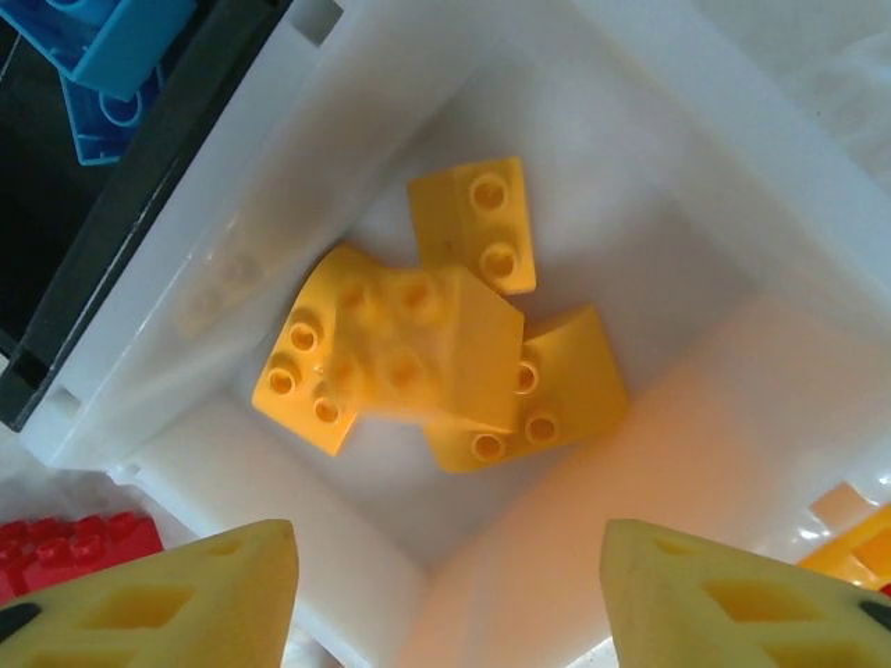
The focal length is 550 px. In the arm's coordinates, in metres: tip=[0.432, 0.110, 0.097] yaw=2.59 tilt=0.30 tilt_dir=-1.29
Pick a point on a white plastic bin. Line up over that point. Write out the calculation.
White plastic bin: pixel (656, 180)
Going straight down, the gripper lands at: (493, 425)
Offset right in the picture: about 0.039 m
Offset up in the picture: about 0.063 m
Picture right, in the arm's axes = (cos(yaw), sin(yaw)) = (cos(2.59), sin(2.59)) = (-0.852, 0.524)
Picture up, in the arm's axes = (-sin(yaw), cos(yaw)) = (-0.524, -0.852)
Move = offset right * picture right + offset up * picture up = 0.039 * (-0.852, 0.524) + 0.063 * (-0.524, -0.852) = (-0.066, -0.033) m
Target = tip + move = (0.432, 0.110) + (-0.066, -0.033) = (0.366, 0.077) m
Length of the move = sqrt((-0.066)^2 + (-0.033)^2) = 0.074 m
Lined up before moving (within 0.02 m)? 0.074 >= 0.02, so no
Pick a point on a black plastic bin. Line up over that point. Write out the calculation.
Black plastic bin: pixel (155, 174)
Going straight down, the gripper lands at: (493, 425)
Offset right in the picture: about -0.054 m
Offset up in the picture: about 0.062 m
Picture right, in the arm's axes = (cos(yaw), sin(yaw)) = (cos(2.59), sin(2.59)) = (-0.852, 0.524)
Picture up, in the arm's axes = (-sin(yaw), cos(yaw)) = (-0.524, -0.852)
Move = offset right * picture right + offset up * picture up = -0.054 * (-0.852, 0.524) + 0.062 * (-0.524, -0.852) = (0.014, -0.081) m
Target = tip + move = (0.432, 0.110) + (0.014, -0.081) = (0.446, 0.029) m
Length of the move = sqrt(0.014^2 + (-0.081)^2) = 0.082 m
Lined up before moving (within 0.02 m)? 0.082 >= 0.02, so no
